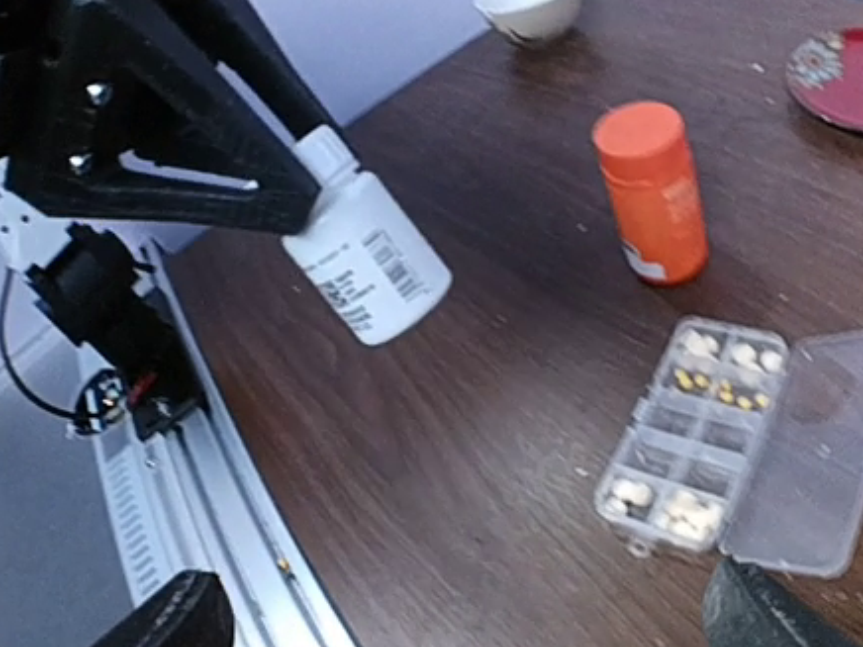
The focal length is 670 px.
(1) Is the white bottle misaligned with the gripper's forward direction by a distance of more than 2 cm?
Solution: Yes
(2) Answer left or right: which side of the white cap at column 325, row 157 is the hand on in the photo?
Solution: Right
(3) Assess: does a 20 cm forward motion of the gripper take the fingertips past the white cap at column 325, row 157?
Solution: Yes
